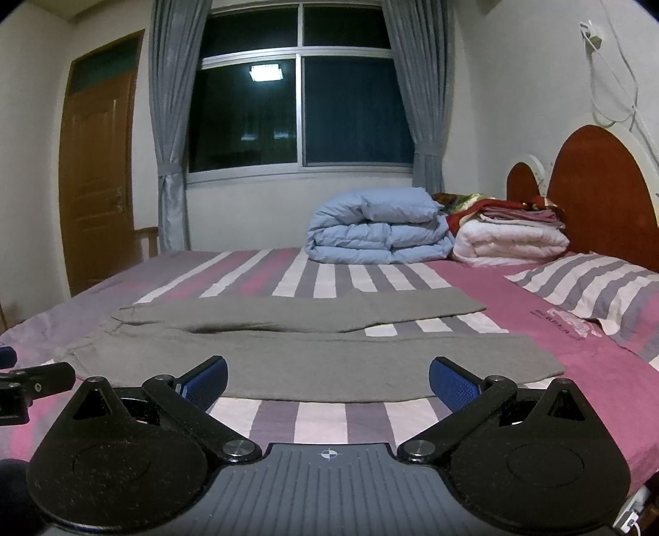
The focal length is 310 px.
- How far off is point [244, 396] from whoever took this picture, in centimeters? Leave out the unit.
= 36.2
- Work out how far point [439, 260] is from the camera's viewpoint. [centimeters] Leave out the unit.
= 110.4
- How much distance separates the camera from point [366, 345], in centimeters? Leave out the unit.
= 49.5
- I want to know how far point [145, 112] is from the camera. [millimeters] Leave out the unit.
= 1677
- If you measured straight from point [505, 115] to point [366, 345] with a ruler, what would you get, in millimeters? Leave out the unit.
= 1743
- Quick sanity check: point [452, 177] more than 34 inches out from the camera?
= Yep.
